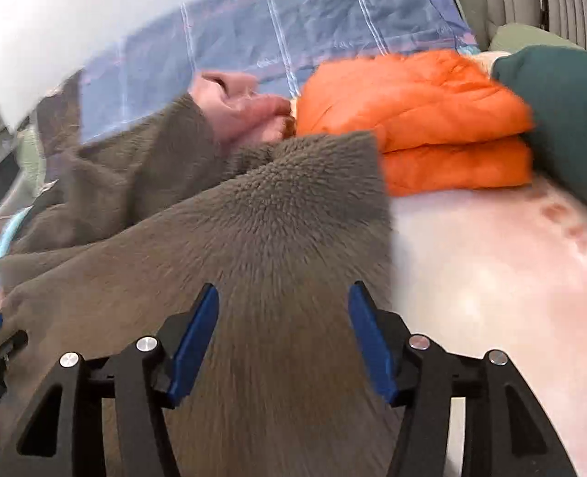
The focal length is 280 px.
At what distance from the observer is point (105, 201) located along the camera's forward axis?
0.240 m

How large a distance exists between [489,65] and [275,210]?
22.97 inches

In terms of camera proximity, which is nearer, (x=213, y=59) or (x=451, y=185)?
(x=451, y=185)

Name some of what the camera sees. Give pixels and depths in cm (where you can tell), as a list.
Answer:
- dark green folded garment (584, 119)
- pale pink blanket (519, 308): 13.2 cm
- folded orange puffer jacket (418, 124): 18.5 cm
- blue plaid pillow (312, 18): 70.9 cm

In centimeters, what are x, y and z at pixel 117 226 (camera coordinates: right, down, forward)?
(-17.7, -1.0, 24.6)

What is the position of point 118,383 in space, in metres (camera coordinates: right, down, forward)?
(-0.045, 0.039, 0.057)

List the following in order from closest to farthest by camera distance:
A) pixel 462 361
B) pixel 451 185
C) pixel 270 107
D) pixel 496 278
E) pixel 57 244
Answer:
pixel 462 361
pixel 496 278
pixel 451 185
pixel 57 244
pixel 270 107

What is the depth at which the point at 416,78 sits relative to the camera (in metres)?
0.220

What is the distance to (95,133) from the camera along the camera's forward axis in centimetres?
85.8

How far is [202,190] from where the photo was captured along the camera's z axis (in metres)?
0.245

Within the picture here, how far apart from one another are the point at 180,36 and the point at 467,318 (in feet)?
3.619

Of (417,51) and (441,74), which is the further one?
(417,51)

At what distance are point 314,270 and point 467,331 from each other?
101 mm

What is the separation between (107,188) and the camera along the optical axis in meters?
0.238

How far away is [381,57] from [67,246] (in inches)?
19.22

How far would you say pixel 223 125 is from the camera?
0.268 m

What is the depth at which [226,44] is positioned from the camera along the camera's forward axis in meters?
0.758

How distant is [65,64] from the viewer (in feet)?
2.644
